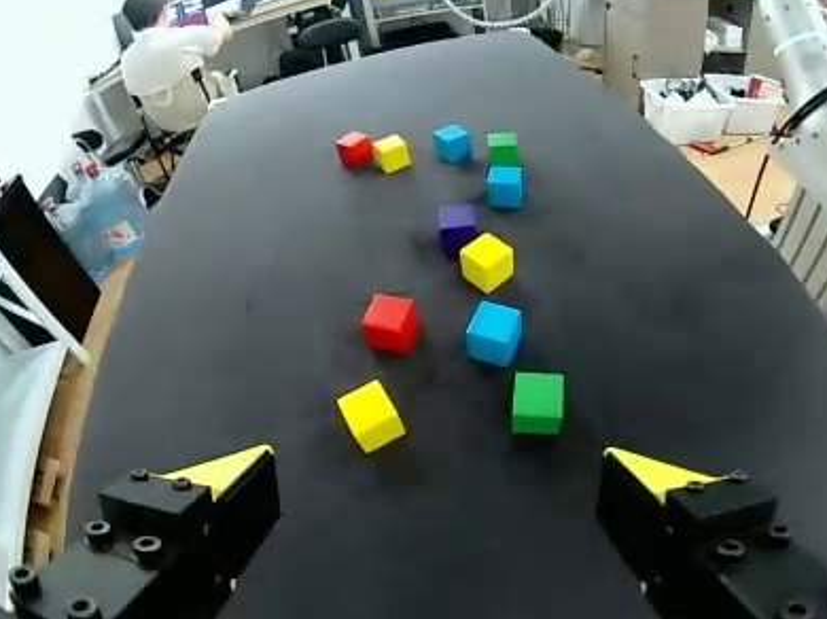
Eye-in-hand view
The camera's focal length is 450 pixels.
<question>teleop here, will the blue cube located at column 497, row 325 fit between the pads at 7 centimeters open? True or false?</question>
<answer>True</answer>
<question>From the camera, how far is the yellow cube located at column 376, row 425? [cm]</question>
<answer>26.3</answer>
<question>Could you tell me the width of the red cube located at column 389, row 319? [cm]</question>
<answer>4.0</answer>
